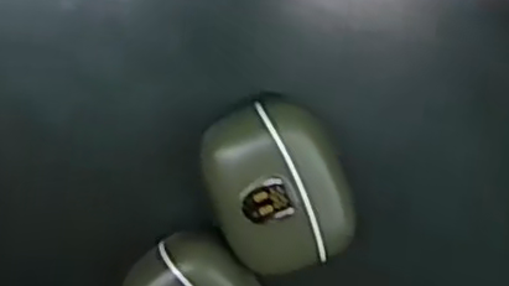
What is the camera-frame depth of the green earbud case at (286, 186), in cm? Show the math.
Edges: (244, 106), (309, 266)
Real size parallel to the image plane ≈ 6.1 cm
Apparent size = √((309 - 244)² + (266 - 106)²) = 173 px
Focal length ≈ 830 px
Distance = focal length · real size / apparent size = 830 · 6.1 / 173 = 29.3 cm
